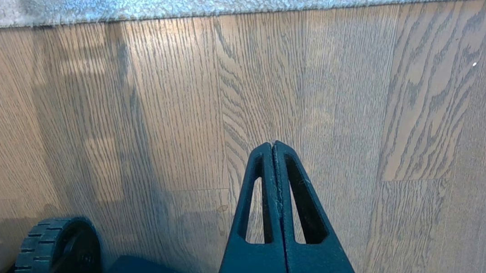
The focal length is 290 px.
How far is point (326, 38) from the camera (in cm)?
39.6
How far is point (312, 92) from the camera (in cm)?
42.6
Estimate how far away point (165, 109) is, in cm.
44.2
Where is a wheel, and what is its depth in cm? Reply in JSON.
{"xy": [60, 252], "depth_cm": 43.6}
